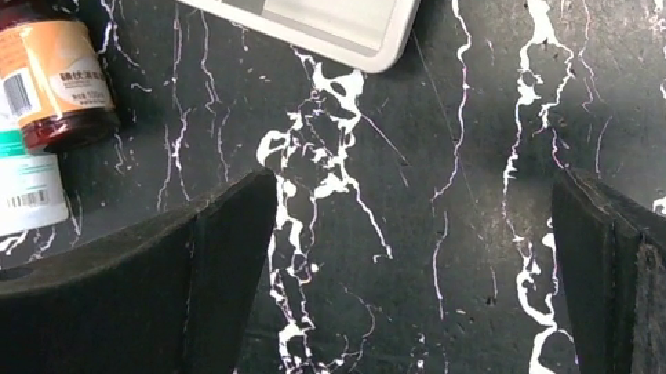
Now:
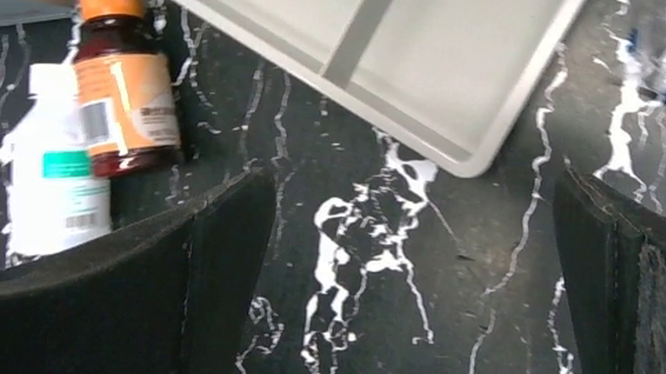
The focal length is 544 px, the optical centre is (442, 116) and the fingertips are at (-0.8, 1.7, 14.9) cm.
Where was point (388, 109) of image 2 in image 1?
[298, 25]
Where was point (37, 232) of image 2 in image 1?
out of view
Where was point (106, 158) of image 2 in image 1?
[34, 127]
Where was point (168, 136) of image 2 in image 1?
[95, 98]
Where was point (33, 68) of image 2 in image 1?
out of view
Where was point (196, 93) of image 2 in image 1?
[123, 56]
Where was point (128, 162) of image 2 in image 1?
[57, 128]
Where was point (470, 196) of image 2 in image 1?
[401, 100]
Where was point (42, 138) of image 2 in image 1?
out of view
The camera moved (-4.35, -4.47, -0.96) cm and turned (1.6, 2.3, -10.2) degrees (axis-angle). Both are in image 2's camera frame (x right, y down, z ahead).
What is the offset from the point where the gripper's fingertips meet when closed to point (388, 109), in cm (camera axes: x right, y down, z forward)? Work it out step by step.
In image 1: (298, 25)
Lens distortion: small
Corrected for the turn = (298, 25) rotated by (-1.6, -2.3, 10.2) degrees = (293, 13)
Shift in y = 13 - 109 = -96 px
Pixels from centre = 13 - 116 = -103 px
Depth = (focal length * move down - pixels from centre * move ahead) / shift = (544 * (-4.47) - (-103) * (-0.96)) / (-96) = (-2431.68 - 98.88) / (-96) = -2530.56 / (-96) = 26.4 cm
Right of the camera = (x - centre x) * depth / focal length = (388 - 442) * 26.4 / 544 = -2.6 cm
Down from the camera = (y - centre y) * depth / focal length = (109 - 116) * 26.4 / 544 = -0.3 cm
Offset = (right, down, depth) - fingertips = (-2.6, -0.3, 26.4) - (-0.8, 1.7, 14.9) = (-1.8, -2.0, 11.5) cm
If I closed now, would that point be between the fingertips? no
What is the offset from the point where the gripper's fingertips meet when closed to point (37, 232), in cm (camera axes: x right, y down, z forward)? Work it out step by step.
In image 1: out of view, so can't triangulate
Depth ≈ 27.5 cm
Right of the camera ≈ -20.7 cm
Down from the camera ≈ 5.9 cm
Offset = (right, down, depth) - fingertips = (-20.7, 5.9, 27.5) - (-0.8, 1.7, 14.9) = (-19.9, 4.2, 12.6) cm
If I closed now, would that point be between the fingertips? no
